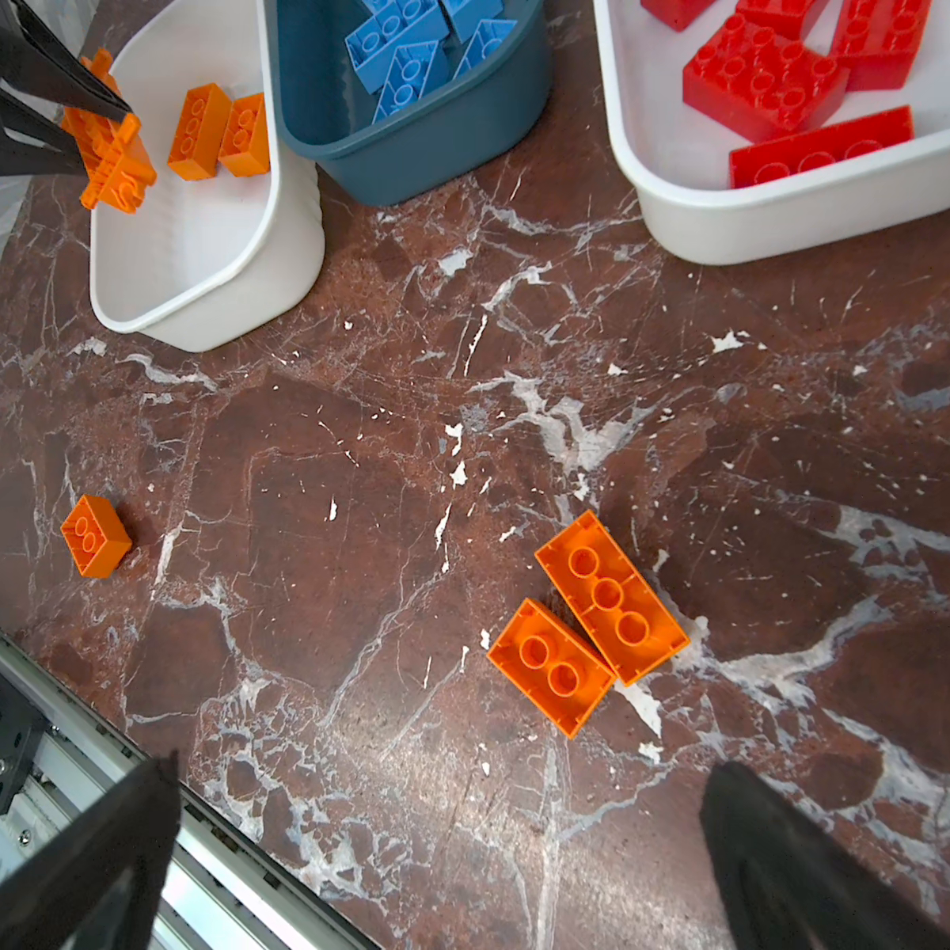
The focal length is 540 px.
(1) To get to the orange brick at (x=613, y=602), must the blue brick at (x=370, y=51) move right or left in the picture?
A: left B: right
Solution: B
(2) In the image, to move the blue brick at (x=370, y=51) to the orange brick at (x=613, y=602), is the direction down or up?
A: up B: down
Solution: B
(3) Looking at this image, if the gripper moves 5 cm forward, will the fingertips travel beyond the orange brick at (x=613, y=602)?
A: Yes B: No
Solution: B
